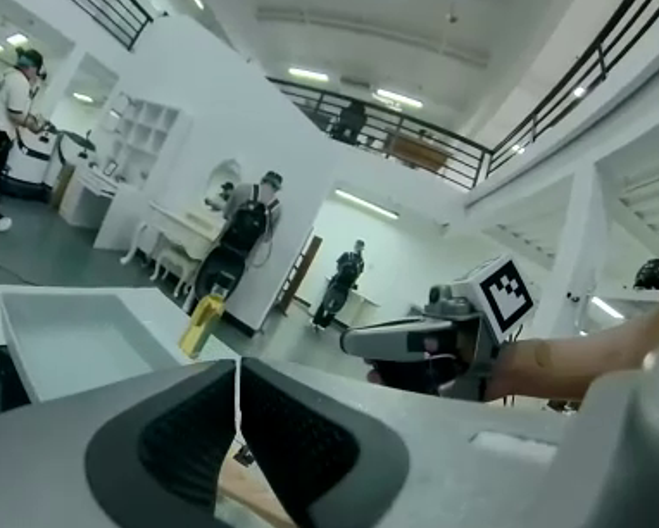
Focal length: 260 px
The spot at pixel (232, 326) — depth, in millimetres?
2564 mm
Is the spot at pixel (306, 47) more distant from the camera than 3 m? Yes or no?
yes
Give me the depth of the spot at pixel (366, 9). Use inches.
161.2 in
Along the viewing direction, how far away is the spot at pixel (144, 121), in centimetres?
235.9 cm
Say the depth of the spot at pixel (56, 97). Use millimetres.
1838 mm
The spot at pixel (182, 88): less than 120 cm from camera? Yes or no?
no
